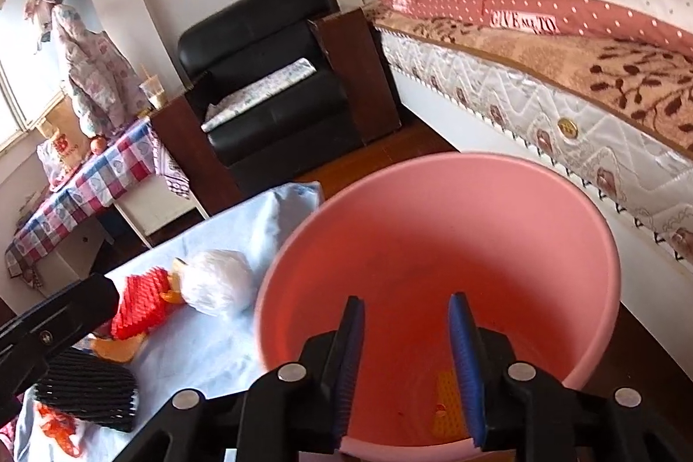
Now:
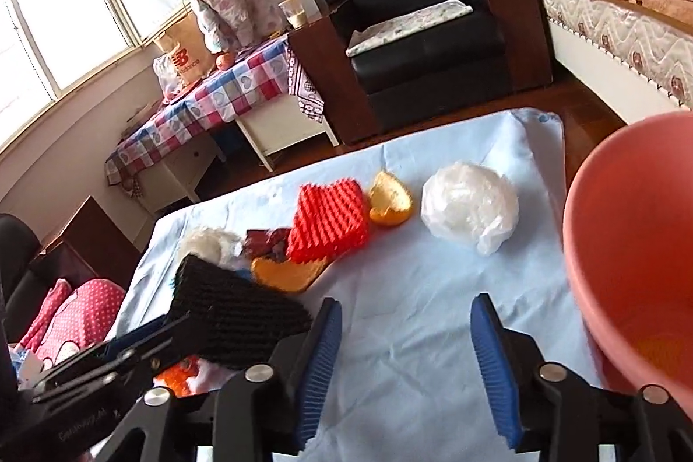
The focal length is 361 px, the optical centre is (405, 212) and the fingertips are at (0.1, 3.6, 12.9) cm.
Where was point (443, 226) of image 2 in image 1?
[200, 304]
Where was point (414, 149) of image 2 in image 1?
[205, 235]
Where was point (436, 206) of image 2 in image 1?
[189, 290]
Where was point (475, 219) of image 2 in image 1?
[215, 297]
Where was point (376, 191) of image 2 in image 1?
[174, 276]
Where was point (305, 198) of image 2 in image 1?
[127, 286]
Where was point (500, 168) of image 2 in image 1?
[251, 247]
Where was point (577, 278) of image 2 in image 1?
[260, 348]
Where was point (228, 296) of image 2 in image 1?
[74, 367]
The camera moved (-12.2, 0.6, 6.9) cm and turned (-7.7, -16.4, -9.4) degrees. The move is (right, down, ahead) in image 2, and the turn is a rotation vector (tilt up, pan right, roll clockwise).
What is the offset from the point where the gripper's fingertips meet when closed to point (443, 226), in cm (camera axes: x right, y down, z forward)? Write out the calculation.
Match in image 1: (200, 304)
Lens distortion: too large to triangulate
Depth by eye ≈ 22.8 cm
Right of the camera = (x - centre x) · depth / focal length = (443 - 405) · 22.8 / 361 = 2.4 cm
Down from the camera = (y - centre y) · depth / focal length = (226 - 212) · 22.8 / 361 = 0.9 cm
From the fingertips = (right, down, depth) - fingertips = (2.4, 0.9, 22.8) - (0.1, 3.6, 12.9) = (2.3, -2.7, 9.9) cm
Between the fingers? no
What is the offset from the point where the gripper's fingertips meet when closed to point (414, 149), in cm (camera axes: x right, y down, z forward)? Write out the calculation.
Match in image 1: (205, 235)
Lens distortion: too large to triangulate
Depth by eye ≈ 34.6 cm
Right of the camera ≈ 0.8 cm
Down from the camera ≈ -6.2 cm
From the fingertips = (right, down, depth) - fingertips = (0.8, -6.2, 34.6) - (0.1, 3.6, 12.9) = (0.7, -9.8, 21.7) cm
Between the fingers? no
